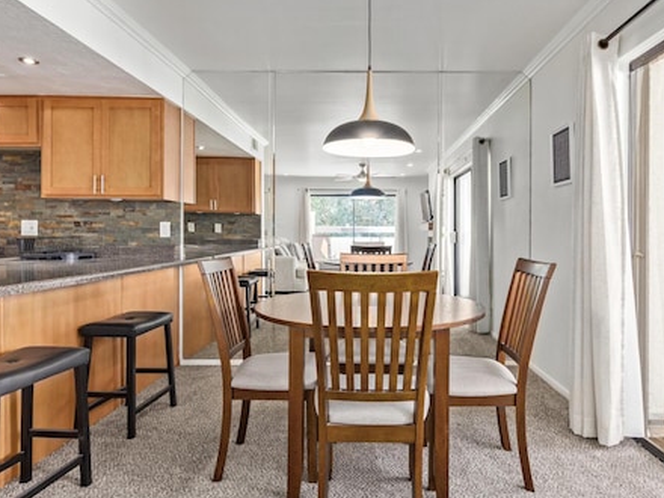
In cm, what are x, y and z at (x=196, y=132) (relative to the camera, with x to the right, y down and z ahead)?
(-121, -106, 465)

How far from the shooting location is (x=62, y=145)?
4203mm

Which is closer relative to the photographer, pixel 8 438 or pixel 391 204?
pixel 8 438

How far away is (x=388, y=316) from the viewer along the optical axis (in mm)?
2366

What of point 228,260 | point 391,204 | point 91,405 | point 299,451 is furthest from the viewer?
point 391,204

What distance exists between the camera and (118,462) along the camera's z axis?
8.17 ft

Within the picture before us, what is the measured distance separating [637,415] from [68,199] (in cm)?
449

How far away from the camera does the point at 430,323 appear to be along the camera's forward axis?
5.60ft

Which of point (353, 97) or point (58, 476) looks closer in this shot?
point (58, 476)

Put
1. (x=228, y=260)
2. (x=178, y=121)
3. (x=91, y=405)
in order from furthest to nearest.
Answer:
(x=178, y=121) > (x=91, y=405) > (x=228, y=260)

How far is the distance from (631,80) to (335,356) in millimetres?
2236

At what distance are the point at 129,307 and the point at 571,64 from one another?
129 inches

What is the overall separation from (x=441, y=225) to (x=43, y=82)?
3.29 m

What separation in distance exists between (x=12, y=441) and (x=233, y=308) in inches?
42.4

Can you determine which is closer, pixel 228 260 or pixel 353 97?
pixel 228 260

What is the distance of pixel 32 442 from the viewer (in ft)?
7.92

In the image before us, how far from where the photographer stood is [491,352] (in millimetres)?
4565

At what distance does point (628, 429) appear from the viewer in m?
2.60

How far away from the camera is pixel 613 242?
2.50m

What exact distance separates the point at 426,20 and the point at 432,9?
0.15 m

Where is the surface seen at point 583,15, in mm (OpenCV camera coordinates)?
(1496, -1388, 2873)

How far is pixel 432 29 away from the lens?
3.21 meters

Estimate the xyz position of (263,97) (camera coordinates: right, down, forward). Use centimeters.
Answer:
(-60, -134, 447)
